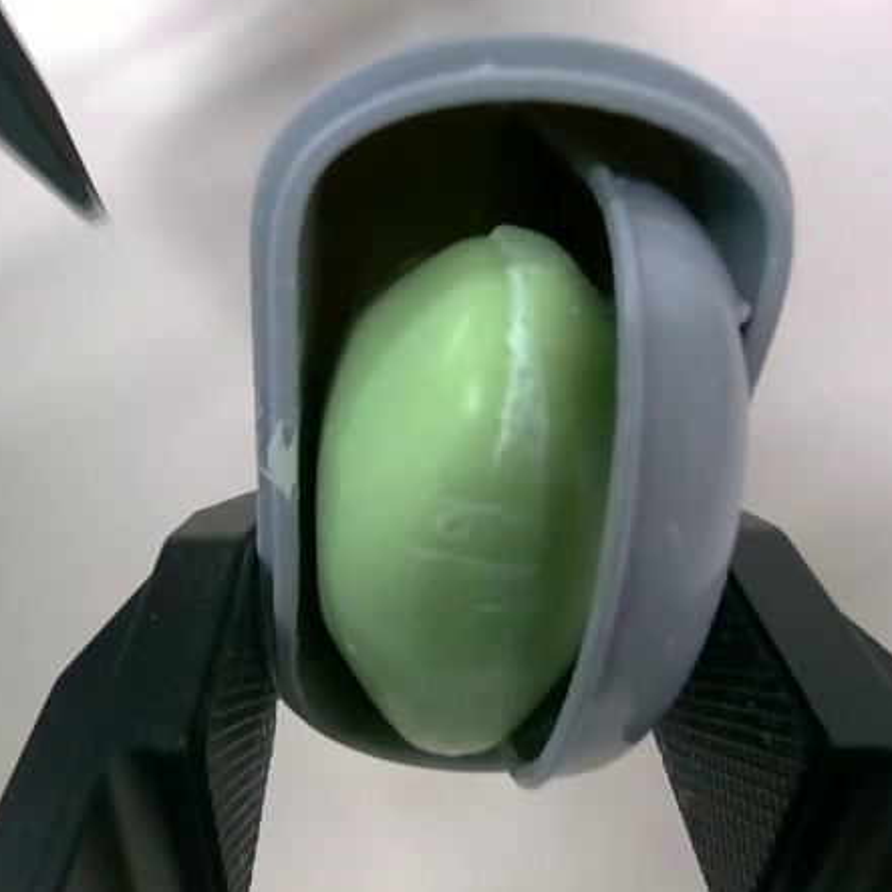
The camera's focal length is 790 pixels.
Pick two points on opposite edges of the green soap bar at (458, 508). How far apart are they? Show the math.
Physical span ≈ 4.4 cm
Edges: (428, 751), (493, 230)
Span in pixels = sqrt((493 - 428)^2 + (751 - 230)^2) = 525 px
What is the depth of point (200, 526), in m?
0.071
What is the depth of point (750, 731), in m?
0.062
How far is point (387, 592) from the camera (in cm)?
6.1
